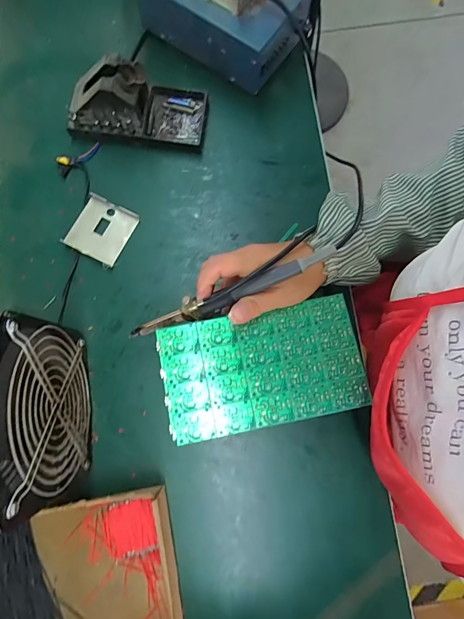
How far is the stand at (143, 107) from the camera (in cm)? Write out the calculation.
Edge pixels: (73, 92), (208, 112)
Actual span ~ 15.8 cm
Apparent span = sqrt((208 - 73)**2 + (112 - 92)**2) = 136 px
Focal length ~ 360 px
Distance = focal length * actual span / apparent span = 360 * 15.8 / 136 = 41.8 cm
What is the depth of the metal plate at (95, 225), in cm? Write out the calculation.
Edge pixels: (117, 205), (87, 256)
Actual span ~ 6.9 cm
Apparent span = sqrt((117 - 87)**2 + (256 - 205)**2) = 59 px
Distance = focal length * actual span / apparent span = 360 * 6.9 / 59 = 42.1 cm
